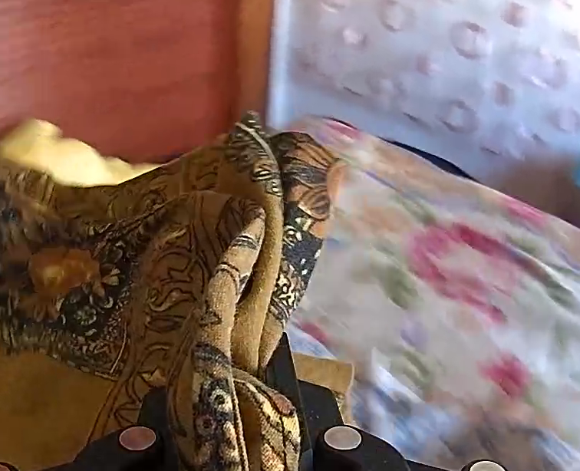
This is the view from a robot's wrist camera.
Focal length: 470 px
closer one? the point at (x=502, y=443) / the point at (x=202, y=95)
point at (x=502, y=443)
Which lies at the greater depth: the point at (x=568, y=127) or the point at (x=412, y=115)?
point at (x=412, y=115)
dist the point at (x=202, y=95) to the point at (x=563, y=69) in meters? No need to be exact.
1.3
Report the depth value at the point at (x=394, y=400). (in meters) No need to be exact.
0.7
